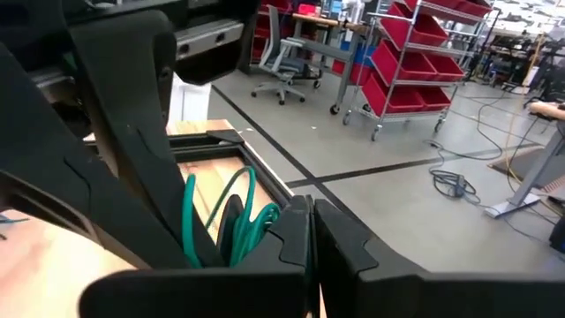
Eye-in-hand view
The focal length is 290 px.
* **viewer distance to the spot at pixel (x=269, y=113):** 3.04 meters.
* **the spot at pixel (x=503, y=82) distance from lens:** 5.24 meters.
* **the spot at pixel (x=376, y=104) distance to camera:** 2.84 meters.
